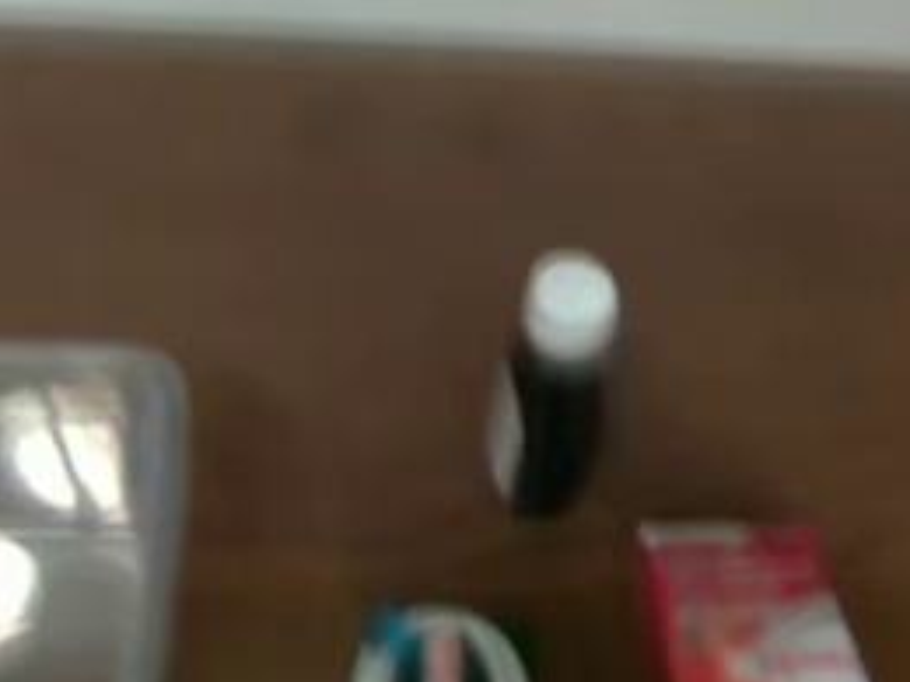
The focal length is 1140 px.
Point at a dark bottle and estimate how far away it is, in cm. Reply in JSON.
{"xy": [544, 431], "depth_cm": 41.0}
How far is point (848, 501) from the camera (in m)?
0.47
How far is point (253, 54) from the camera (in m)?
0.64
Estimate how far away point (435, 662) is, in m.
0.38
